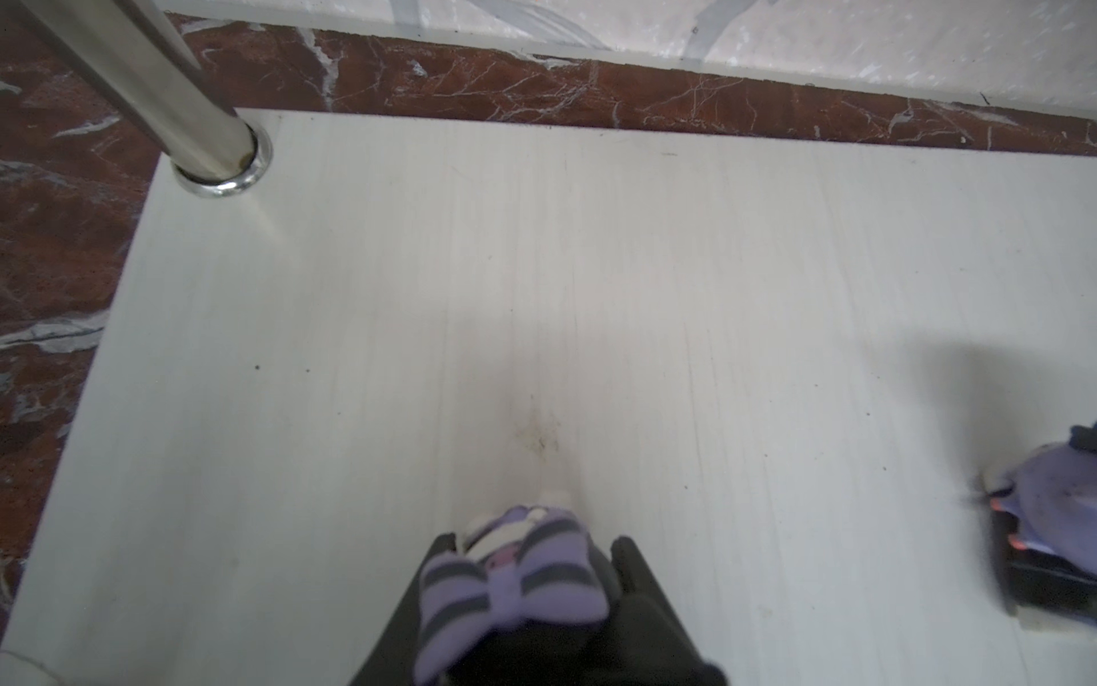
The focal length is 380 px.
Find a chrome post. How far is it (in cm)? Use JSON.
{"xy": [195, 118], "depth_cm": 10.9}
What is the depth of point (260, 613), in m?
0.098
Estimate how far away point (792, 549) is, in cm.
11.2
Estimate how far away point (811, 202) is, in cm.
14.8
